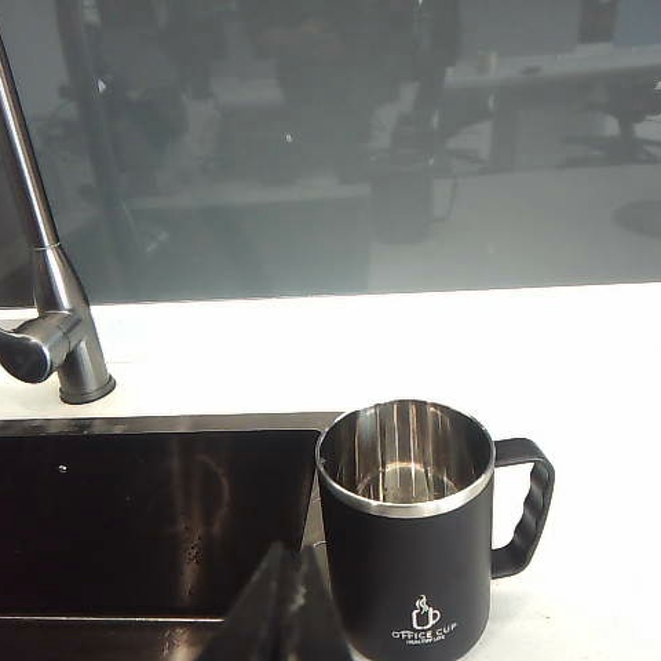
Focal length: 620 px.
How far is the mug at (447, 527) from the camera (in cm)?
31.4
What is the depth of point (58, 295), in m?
0.531
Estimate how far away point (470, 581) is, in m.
0.291
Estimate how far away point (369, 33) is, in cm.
50.9
